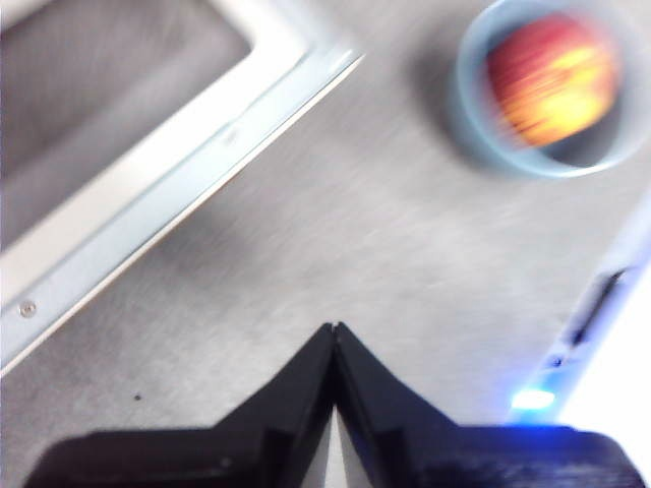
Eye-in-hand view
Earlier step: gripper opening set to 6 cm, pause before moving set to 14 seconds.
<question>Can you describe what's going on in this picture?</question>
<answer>A black gripper hangs over a grey surface. A pale blue bowl with a round red and yellow item in it sits at the upper right, and a pale metallic frame around a dark panel is at the upper left. A bright white object with a glowing blue light is at the lower right.</answer>
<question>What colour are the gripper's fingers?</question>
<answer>Black</answer>
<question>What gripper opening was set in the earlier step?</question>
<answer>The gripper opening was set to 6 cm.</answer>
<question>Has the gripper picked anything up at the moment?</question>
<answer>No, the gripper doesn't appear to be holding anything.</answer>
<question>Measure how far the apple seen at 551,77 and the point seen at 184,194 are from each other. (in cm) Tell me briefly.</question>
<answer>They're about 21.3 centimeters apart.</answer>
